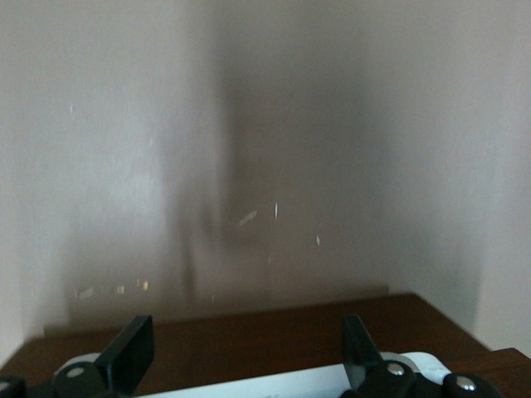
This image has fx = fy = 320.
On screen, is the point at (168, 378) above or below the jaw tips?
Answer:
below
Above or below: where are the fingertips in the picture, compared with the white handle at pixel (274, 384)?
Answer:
above
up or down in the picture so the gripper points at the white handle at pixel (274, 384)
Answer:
down
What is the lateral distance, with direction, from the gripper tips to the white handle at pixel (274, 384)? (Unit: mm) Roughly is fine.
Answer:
14 millimetres right
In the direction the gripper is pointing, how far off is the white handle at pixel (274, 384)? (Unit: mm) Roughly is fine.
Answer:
around 8 millimetres
